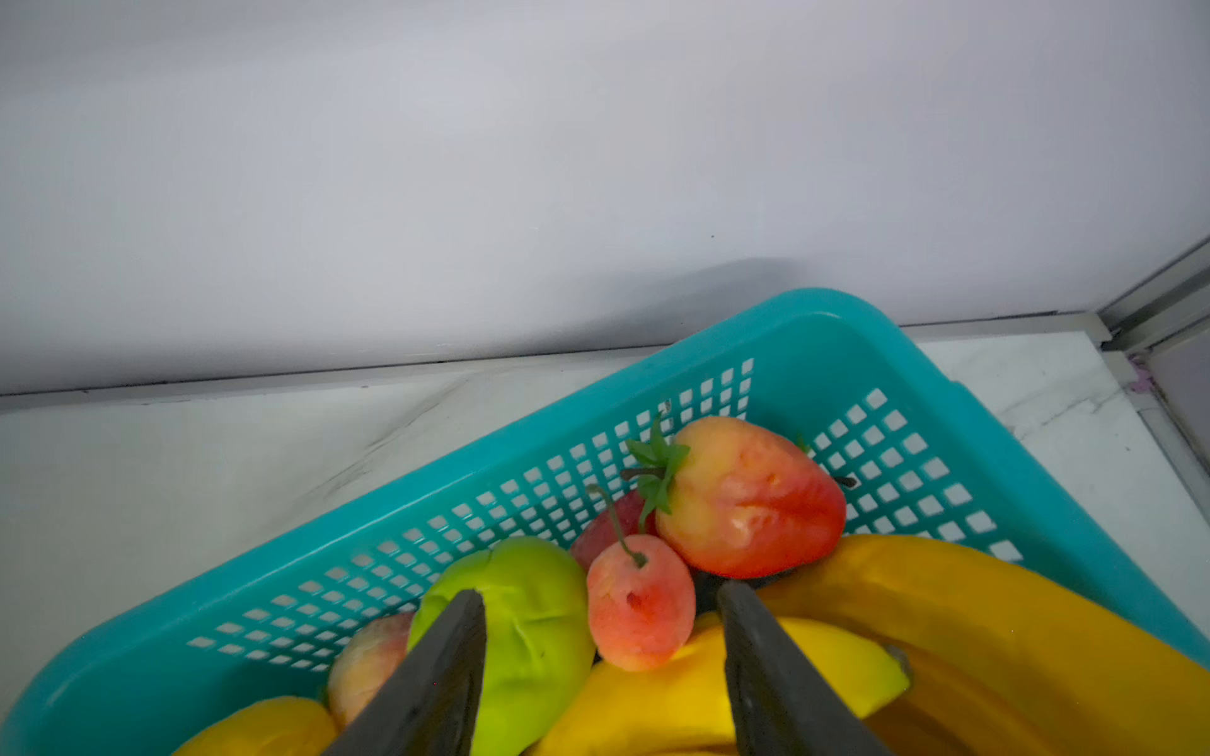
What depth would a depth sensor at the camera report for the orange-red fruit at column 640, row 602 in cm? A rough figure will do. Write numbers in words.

fifteen centimetres

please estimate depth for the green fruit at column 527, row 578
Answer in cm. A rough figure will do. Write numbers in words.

sixteen centimetres

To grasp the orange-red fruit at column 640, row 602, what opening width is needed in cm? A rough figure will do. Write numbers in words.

four centimetres

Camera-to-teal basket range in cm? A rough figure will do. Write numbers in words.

nineteen centimetres

